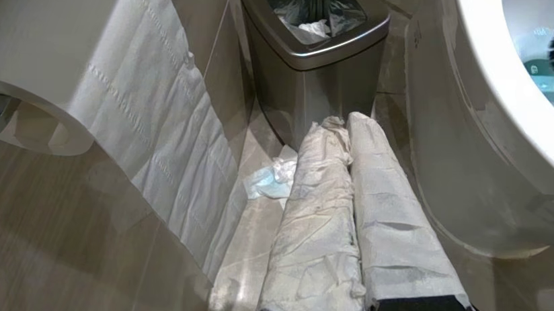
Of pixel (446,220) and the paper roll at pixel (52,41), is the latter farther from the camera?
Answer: No.
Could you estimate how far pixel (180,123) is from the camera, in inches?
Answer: Approximately 11in.
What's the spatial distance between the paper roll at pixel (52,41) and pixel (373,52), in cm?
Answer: Around 53cm.
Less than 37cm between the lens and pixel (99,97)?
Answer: Yes.
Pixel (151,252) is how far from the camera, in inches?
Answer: It's 20in away.
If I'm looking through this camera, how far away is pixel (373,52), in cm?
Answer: Maybe 65cm.
